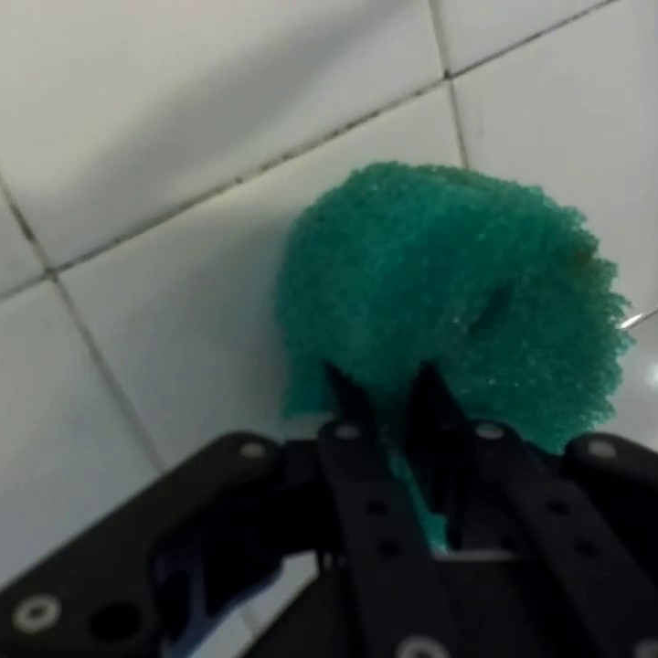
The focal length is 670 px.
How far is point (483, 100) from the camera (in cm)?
18.3
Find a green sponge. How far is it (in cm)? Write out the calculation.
Position in the image: (444, 272)
Endpoints: (280, 277), (618, 327)
Apparent size = sqrt((618 - 280)^2 + (327 - 277)^2) = 342 px
True size: about 8.3 cm
Depth = focal length * true size / apparent size = 670 * 8.3 / 342 = 16.3 cm
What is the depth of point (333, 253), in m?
0.156
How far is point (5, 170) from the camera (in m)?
0.144
